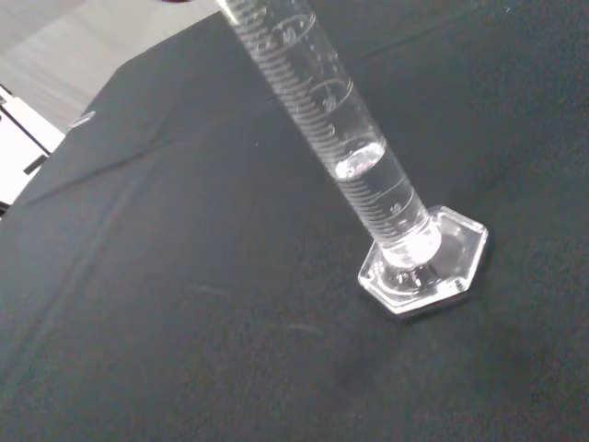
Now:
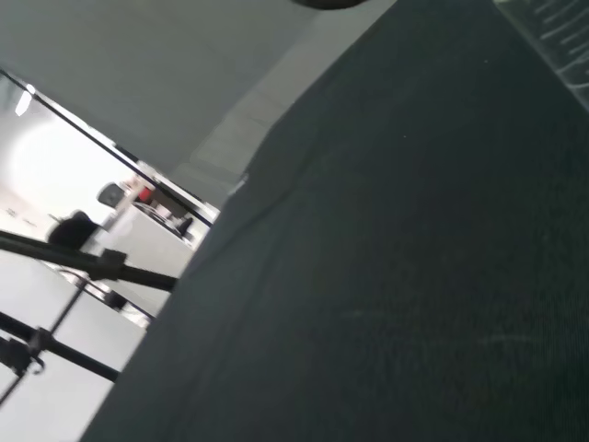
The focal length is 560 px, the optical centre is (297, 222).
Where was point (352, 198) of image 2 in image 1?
[205, 183]
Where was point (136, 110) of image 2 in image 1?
out of view
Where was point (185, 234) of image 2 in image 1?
out of view
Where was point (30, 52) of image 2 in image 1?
out of view
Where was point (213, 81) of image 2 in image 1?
out of view
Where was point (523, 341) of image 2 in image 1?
[313, 331]
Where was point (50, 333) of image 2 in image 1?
out of view
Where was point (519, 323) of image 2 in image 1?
[313, 319]
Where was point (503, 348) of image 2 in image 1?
[301, 333]
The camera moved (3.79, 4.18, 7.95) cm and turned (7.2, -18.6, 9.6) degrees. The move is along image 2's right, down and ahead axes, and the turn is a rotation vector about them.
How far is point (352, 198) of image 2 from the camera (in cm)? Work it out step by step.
In image 1: (205, 183)
Lens distortion: small
With the camera's turn undone = (205, 183) rotated by (-7.2, 18.6, -9.6) degrees = (389, 254)
Shift in y = 254 − 198 = 56 px
Pixels from centre = 254 − 222 = 32 px
Depth = (focal length × move down − pixels from centre × move ahead) / shift = (560 × 4.18 − 32 × 7.95) / 56 = (2340.8 − 254.4) / 56 = 2086.4 / 56 = 37.3 cm
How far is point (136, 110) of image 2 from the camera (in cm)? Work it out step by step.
In image 1: out of view, so can't triangulate
Depth by eye ≈ 211.6 cm
